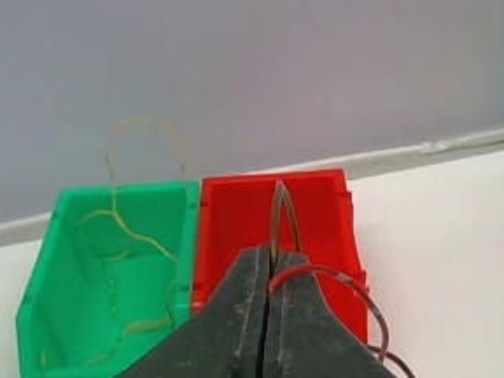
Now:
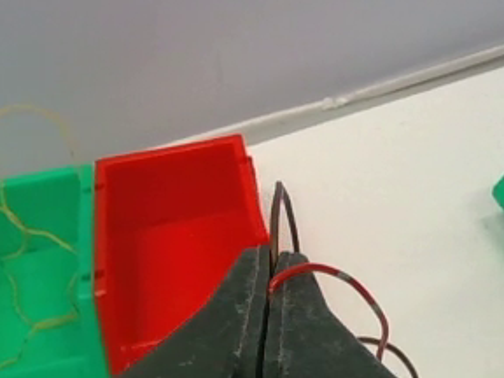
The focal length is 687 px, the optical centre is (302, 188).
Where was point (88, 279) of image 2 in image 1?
[186, 289]
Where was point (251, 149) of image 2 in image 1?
[350, 185]
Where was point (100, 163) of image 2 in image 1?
[207, 181]
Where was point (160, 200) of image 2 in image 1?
[257, 223]
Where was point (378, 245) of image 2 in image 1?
[465, 293]
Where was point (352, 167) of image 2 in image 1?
[446, 213]
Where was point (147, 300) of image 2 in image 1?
hidden
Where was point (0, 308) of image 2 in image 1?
[99, 307]
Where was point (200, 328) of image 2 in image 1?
on the gripper
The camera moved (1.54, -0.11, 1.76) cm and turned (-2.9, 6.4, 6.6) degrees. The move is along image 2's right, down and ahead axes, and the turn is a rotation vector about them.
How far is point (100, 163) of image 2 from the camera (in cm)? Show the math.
In image 1: (207, 181)
Lens distortion: small
Corrected for the turn = (207, 181) rotated by (2.9, -6.4, -6.6) degrees = (125, 161)
Shift in x = 125 - 100 = 25 px
Pixels from centre = 125 - 302 = -177 px
Depth = (focal length * move right - pixels from centre * move ahead) / shift = (687 * 1.54 - (-177) * 1.76) / 25 = (1057.98 - (-311.52)) / 25 = 1369.5 / 25 = 54.8 cm
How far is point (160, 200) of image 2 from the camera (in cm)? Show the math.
In image 1: (257, 223)
Lens distortion: small
Corrected for the turn = (257, 223) rotated by (2.9, -6.4, -6.6) degrees = (182, 198)
Shift in x = 182 - 160 = 22 px
Pixels from centre = 182 - 302 = -120 px
Depth = (focal length * move right - pixels from centre * move ahead) / shift = (687 * 1.54 - (-120) * 1.76) / 22 = (1057.98 - (-211.2)) / 22 = 1269.18 / 22 = 57.7 cm
